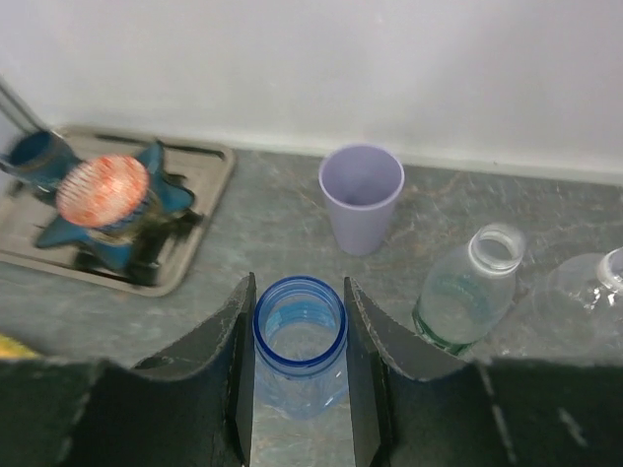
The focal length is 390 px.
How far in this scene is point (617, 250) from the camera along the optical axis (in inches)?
10.27

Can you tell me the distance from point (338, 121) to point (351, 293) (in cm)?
47.5

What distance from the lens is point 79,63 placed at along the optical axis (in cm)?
56.1

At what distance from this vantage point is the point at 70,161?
0.59m

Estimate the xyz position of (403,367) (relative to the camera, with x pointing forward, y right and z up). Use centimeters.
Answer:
(6.9, 1.6, -2.4)

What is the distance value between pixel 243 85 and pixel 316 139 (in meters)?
0.13

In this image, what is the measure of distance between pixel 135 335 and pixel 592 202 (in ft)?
2.01

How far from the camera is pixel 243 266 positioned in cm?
50.3

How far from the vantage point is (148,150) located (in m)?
0.57

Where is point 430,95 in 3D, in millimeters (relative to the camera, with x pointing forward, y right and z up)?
(499, 154, 180)

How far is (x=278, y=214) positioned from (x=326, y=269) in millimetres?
110

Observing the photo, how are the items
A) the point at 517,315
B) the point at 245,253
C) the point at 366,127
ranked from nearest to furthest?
the point at 517,315 < the point at 245,253 < the point at 366,127

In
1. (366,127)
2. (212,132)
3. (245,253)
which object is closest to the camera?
(245,253)

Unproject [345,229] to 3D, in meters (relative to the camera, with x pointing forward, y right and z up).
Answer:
(0.434, 0.038, 0.005)

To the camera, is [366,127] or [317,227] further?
[366,127]

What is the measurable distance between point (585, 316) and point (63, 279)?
0.59 meters

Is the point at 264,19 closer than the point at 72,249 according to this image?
Yes

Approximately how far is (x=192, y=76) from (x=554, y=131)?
50.1 centimetres

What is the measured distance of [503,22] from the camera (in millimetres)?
407

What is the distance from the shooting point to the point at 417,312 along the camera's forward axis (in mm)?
360

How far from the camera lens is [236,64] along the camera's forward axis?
51.3cm

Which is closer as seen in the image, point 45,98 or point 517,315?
point 517,315

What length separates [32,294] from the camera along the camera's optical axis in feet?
1.67
